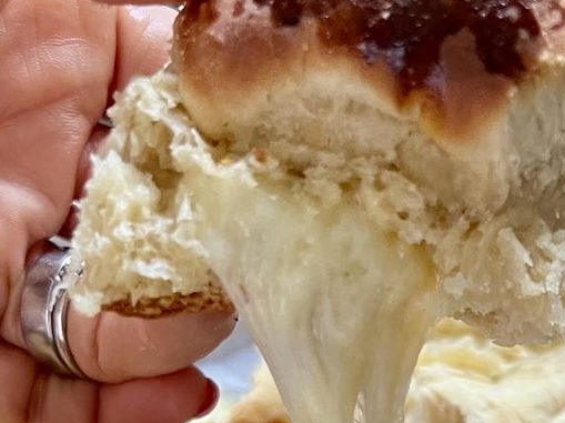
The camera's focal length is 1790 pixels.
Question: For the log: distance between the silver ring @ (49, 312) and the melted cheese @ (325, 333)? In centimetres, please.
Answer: It comes to 8.3 centimeters.

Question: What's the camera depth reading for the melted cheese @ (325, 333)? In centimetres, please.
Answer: About 24.5 centimeters from the camera.

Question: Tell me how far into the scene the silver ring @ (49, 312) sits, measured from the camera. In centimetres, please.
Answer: It's 31.2 centimeters away.

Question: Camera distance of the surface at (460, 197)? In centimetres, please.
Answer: I'd estimate 23.7 centimeters.

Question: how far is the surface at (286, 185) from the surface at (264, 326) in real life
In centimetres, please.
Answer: Roughly 2.0 centimeters.

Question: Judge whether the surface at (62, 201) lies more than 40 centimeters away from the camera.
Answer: No

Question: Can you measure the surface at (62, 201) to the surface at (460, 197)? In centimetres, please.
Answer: Approximately 11.0 centimeters.

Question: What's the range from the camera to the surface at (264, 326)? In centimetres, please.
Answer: The depth is 24.5 centimeters.

